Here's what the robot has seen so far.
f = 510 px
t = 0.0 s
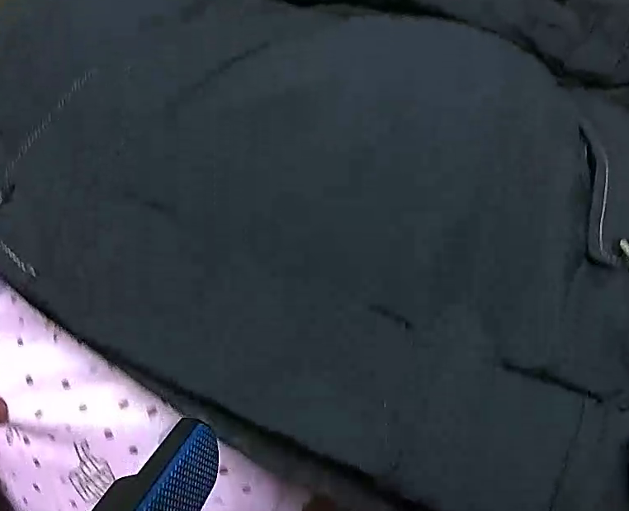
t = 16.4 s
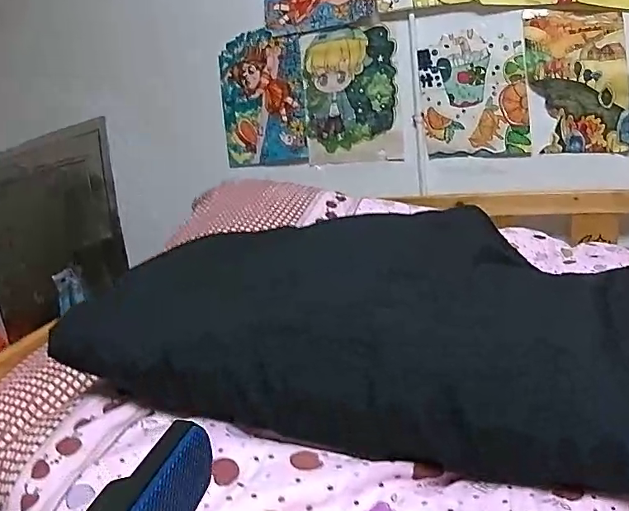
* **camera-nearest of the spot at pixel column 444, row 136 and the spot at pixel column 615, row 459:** The spot at pixel column 615, row 459
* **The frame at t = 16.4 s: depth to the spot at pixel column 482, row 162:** 1174 millimeters
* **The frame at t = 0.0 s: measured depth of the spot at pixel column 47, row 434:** 158 millimeters
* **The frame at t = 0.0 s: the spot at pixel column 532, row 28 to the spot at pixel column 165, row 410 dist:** 353 millimeters
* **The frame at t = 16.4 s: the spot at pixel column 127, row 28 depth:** 1428 millimeters
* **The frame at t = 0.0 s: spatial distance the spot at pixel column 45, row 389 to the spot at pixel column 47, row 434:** 17 millimeters
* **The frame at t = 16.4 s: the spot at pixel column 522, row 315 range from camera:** 294 millimeters
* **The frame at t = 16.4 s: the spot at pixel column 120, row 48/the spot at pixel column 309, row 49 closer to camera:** The spot at pixel column 309, row 49
